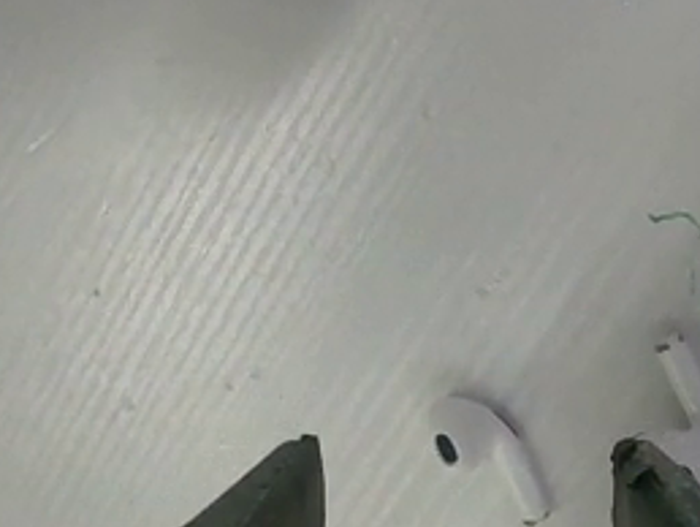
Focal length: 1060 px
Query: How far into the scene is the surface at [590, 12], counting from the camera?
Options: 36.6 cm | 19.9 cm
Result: 19.9 cm
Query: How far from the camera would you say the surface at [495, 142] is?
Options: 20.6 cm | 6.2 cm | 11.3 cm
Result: 20.6 cm
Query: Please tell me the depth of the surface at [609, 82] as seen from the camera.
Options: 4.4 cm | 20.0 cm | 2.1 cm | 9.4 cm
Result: 20.0 cm
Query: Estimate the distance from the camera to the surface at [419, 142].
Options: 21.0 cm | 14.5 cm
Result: 21.0 cm
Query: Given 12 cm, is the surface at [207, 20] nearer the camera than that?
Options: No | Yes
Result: No
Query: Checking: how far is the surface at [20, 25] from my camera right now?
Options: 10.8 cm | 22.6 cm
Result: 22.6 cm
